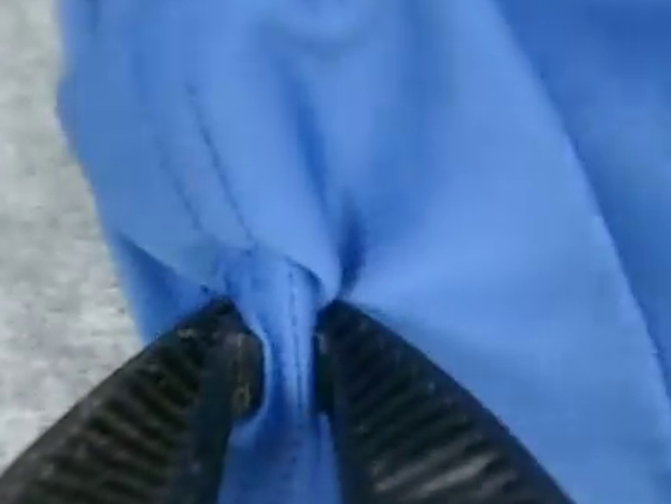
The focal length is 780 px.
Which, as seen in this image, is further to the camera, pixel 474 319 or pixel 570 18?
pixel 474 319

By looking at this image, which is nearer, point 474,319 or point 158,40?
point 158,40

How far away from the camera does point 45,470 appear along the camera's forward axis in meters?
0.091

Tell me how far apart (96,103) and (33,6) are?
0.56 inches

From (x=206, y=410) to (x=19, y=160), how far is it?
0.143 ft

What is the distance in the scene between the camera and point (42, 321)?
122mm

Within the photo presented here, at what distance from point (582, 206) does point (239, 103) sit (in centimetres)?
4.8

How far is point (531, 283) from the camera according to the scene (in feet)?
0.370

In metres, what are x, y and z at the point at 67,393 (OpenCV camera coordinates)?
(-0.045, 0.024, 0.130)

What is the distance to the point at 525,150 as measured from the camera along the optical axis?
0.101 metres

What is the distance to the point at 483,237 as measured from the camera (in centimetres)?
10.9

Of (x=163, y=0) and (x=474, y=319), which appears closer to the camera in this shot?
(x=163, y=0)

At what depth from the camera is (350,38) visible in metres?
0.095

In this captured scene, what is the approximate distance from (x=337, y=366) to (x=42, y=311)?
0.048 m

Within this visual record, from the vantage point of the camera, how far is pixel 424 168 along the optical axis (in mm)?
104

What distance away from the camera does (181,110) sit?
3.86 inches

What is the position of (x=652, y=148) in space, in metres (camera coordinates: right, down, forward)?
(0.041, -0.014, 0.103)

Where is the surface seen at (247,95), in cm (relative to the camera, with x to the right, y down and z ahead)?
(-1.1, -2.0, 9.7)

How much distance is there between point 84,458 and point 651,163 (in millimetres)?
81

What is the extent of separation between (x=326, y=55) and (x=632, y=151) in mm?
42

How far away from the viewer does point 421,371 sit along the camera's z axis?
4.23 inches
